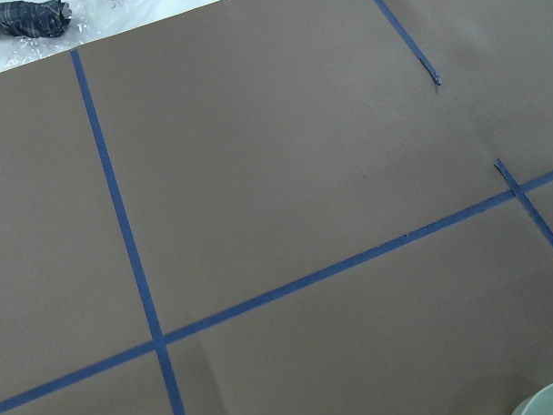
Question: What is the distance between the camera and pixel x=409, y=128?
Answer: 489mm

Question: Give me the range from the camera to pixel x=216, y=347.
Answer: 397mm

Question: Check which of pixel x=196, y=160 and pixel x=107, y=409 is farther from the camera.
Answer: pixel x=196, y=160

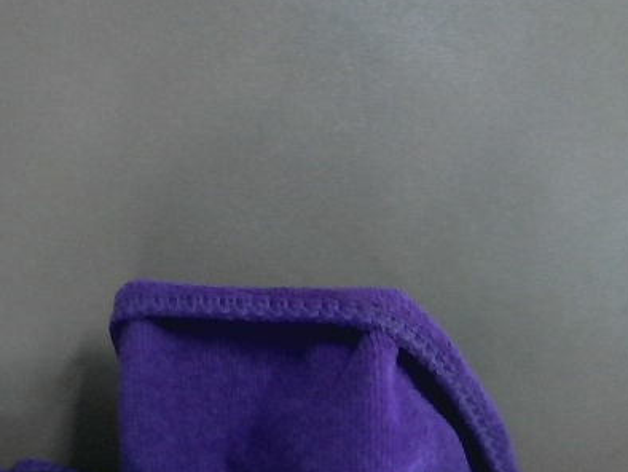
Question: What is the distance between the camera and pixel x=42, y=5?
Answer: 215mm

Question: Give me the range from the camera to pixel x=152, y=149.
Answer: 219mm

Question: Check which of pixel x=437, y=402 and pixel x=317, y=184 is farther from the camera.
Answer: pixel x=317, y=184

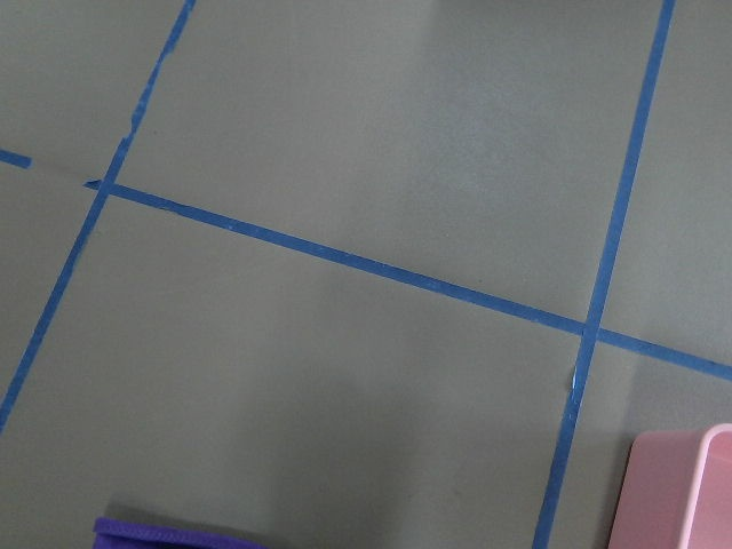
Question: What is the distance between the camera and pixel x=130, y=127?
Answer: 445mm

Question: Give me the range from the camera to pixel x=651, y=221.
Answer: 406mm

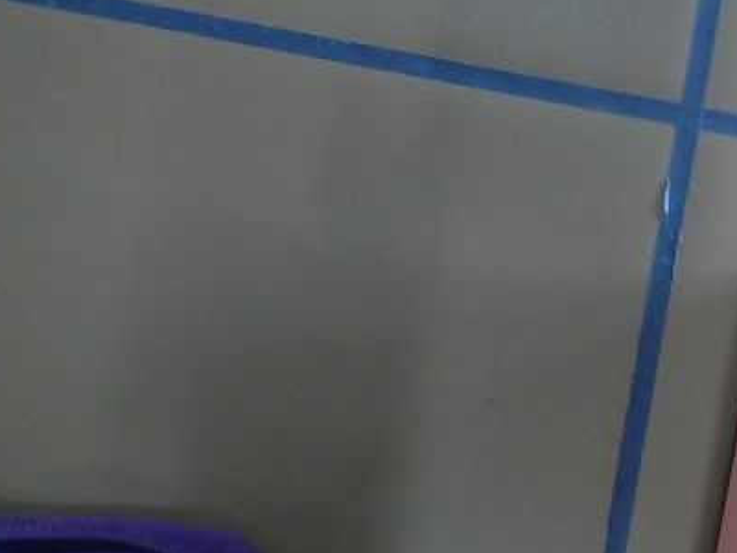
Question: What is the distance between the camera and pixel x=325, y=111?
Answer: 378mm

Question: Give me the range from the camera to pixel x=649, y=257.
Answer: 361mm

